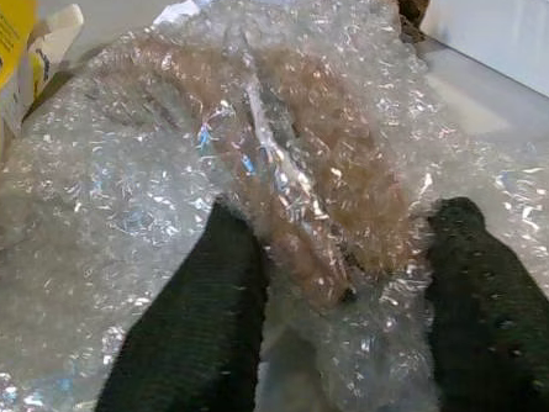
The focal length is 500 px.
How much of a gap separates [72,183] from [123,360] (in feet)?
0.242

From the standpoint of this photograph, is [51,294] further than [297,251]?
Yes

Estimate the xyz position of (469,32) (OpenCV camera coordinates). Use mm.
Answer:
(72, -64, 177)

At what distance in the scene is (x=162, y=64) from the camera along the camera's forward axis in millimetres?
109

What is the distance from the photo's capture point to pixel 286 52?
4.12 inches

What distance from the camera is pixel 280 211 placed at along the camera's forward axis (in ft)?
0.268

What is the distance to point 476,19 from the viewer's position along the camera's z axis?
0.172m

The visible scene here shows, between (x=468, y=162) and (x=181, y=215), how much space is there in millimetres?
65

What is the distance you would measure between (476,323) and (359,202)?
27mm

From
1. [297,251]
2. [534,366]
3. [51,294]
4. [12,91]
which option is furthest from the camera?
[12,91]

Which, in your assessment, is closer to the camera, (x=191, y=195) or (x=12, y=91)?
(x=191, y=195)

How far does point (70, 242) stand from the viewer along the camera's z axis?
119 millimetres

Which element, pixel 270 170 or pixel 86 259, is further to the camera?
pixel 86 259

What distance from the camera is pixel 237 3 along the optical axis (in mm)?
122

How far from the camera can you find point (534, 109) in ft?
0.492

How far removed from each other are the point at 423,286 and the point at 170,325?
4.1 centimetres

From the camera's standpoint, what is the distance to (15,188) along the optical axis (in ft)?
0.417

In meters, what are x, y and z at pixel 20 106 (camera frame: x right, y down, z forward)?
(-0.078, -0.031, 0.158)

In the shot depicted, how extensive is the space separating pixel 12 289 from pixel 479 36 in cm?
16.4

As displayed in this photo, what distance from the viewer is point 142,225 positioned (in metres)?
0.116

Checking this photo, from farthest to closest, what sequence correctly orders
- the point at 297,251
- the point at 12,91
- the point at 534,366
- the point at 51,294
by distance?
the point at 12,91
the point at 51,294
the point at 297,251
the point at 534,366

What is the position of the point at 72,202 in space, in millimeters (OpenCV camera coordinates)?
(-48, -1, 123)
